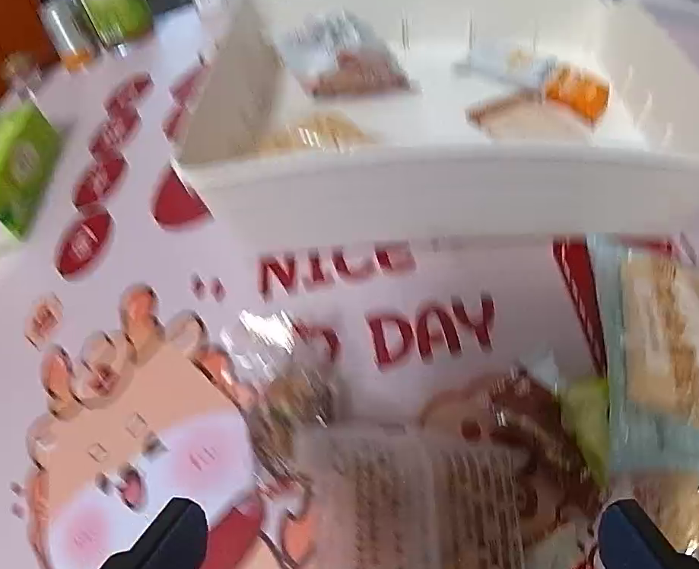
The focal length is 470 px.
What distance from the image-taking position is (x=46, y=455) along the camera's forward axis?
24.2cm

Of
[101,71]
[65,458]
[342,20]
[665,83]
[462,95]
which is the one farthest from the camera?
[101,71]

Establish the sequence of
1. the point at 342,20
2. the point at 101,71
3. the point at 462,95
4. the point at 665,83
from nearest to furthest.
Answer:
the point at 665,83 → the point at 342,20 → the point at 462,95 → the point at 101,71

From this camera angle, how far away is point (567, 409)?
0.619 ft

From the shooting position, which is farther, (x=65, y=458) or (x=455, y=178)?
(x=65, y=458)

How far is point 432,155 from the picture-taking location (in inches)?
7.96

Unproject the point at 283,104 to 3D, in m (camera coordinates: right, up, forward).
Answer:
(-0.056, 0.150, 0.366)

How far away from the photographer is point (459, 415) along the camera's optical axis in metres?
0.222

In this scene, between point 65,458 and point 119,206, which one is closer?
point 65,458

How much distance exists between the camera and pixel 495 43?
370 mm

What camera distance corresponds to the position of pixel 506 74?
33.7 cm

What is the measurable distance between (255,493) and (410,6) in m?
0.385

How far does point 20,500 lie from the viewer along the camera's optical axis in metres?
0.228

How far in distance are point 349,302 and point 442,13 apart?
27.9cm

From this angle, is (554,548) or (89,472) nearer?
(554,548)

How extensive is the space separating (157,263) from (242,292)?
7.3cm

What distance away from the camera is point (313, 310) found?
0.866 ft

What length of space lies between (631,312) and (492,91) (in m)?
0.229

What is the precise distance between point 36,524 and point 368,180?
28.3 centimetres

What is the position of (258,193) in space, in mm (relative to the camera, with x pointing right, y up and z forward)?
(-44, 45, 224)

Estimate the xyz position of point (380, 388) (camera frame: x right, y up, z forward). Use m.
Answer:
(0.016, -0.053, 0.235)

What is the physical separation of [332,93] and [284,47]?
0.055 metres

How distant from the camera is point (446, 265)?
0.268 m
